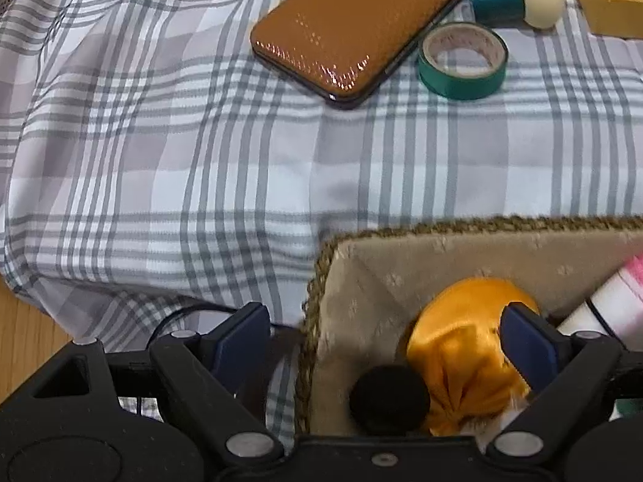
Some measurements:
> Hey, quick one: which is bigger in the real world, the tape roll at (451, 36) or the brown case at (350, 25)?
A. the brown case
B. the tape roll
A.
> Using the wrist camera's axes, express the position of the black sponge at (390, 397) relative to the tape roll at (451, 36) as left/right, up/down and forward/back distances.
A. right by 3 cm, then up by 18 cm, then back by 4 cm
B. left by 3 cm, then down by 18 cm, then back by 4 cm
C. left by 3 cm, then up by 18 cm, then back by 4 cm
D. right by 3 cm, then down by 18 cm, then back by 4 cm
B.
> Which side is the brown case at (350, 25) on compared to the tape roll in the image, right or left?
A. left
B. right
A.
